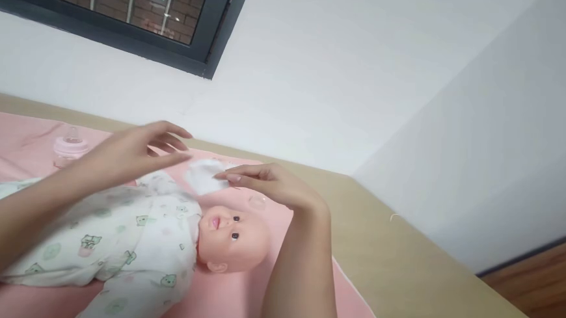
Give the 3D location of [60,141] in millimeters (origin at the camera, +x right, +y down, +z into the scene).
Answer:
(-360, -38, 278)

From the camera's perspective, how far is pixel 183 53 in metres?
0.604

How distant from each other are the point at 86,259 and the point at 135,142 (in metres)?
0.176

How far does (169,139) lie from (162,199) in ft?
0.397

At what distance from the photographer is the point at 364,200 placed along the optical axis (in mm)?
845

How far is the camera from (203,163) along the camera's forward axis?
270mm

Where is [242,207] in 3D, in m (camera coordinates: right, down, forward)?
(-0.101, 0.158, 0.506)

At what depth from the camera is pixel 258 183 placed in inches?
10.56

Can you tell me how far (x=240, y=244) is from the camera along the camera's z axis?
26.6cm

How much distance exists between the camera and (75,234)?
18.5 centimetres

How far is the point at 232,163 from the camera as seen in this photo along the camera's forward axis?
0.567 m

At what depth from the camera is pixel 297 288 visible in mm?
238

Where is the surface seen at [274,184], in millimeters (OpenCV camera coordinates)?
(-12, 43, 267)

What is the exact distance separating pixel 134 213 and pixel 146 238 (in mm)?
44

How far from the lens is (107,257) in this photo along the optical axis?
18.9 centimetres
